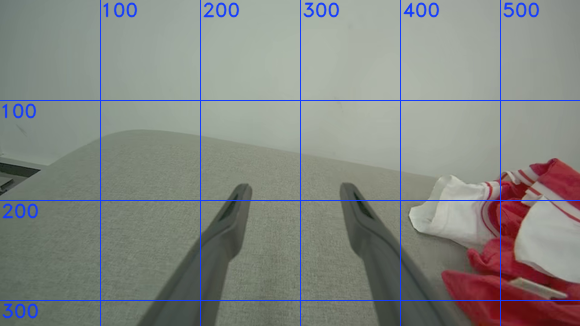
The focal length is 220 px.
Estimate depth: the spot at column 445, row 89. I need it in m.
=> It's about 0.557 m away.
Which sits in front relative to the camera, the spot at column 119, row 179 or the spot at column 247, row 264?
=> That's the spot at column 247, row 264.
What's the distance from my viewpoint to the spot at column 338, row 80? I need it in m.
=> 0.543 m or so.
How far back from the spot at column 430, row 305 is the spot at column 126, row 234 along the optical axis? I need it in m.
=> The spot at column 126, row 234 is 0.142 m farther back.
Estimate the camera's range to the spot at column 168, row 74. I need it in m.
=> 0.530 m, roughly.
